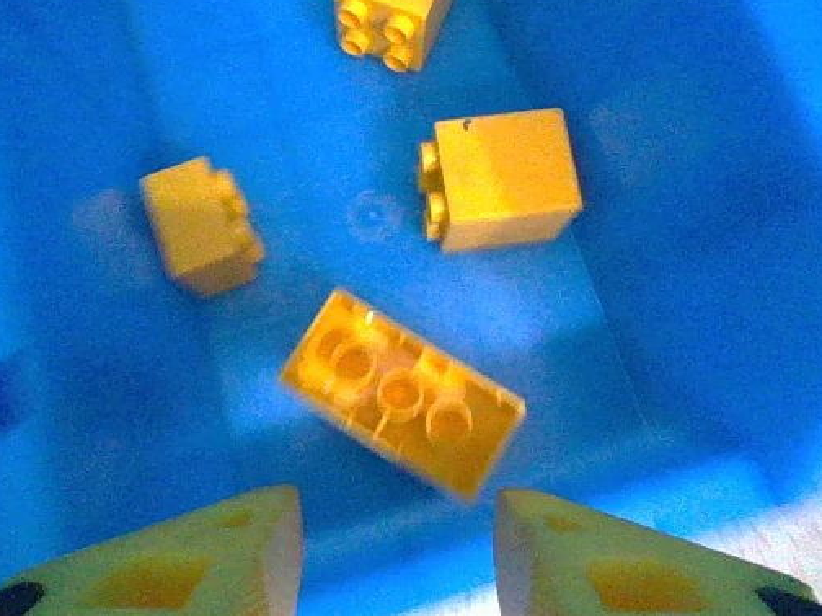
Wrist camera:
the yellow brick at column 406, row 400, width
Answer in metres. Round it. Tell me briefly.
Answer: Maybe 0.03 metres.
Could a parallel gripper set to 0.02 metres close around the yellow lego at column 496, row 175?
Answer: nope
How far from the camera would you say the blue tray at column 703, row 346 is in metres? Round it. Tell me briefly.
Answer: 0.15 metres.
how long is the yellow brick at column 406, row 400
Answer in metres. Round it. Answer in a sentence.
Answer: It's about 0.06 metres long.
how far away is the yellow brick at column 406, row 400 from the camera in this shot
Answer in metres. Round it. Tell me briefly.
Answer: Approximately 0.18 metres.
